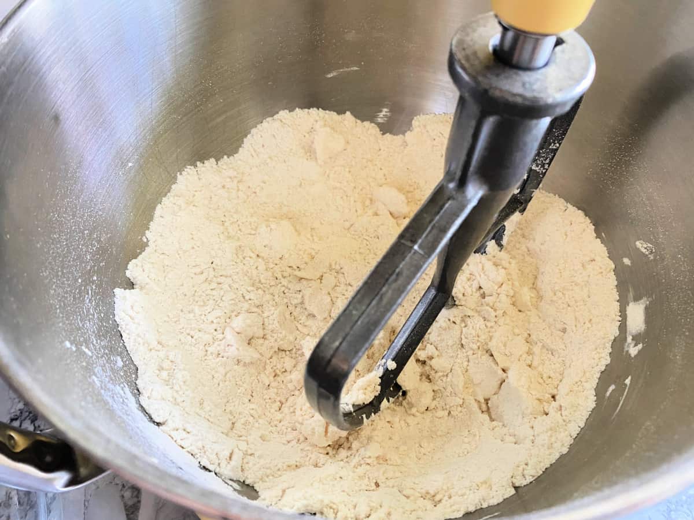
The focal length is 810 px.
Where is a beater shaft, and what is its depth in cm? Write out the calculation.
Location: (460, 197)
Edges: (328, 419), (554, 38)
Size in pixels = sqrt((554 - 328)^2 + (419 - 38)^2) = 443 px
Real size ≈ 13.0 cm
Distance from the camera = focal length * real size / size in pixels = 810 * 13.0 / 443 = 23.8 cm
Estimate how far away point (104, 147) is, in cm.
34.2
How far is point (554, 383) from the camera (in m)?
0.333
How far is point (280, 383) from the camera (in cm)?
33.4
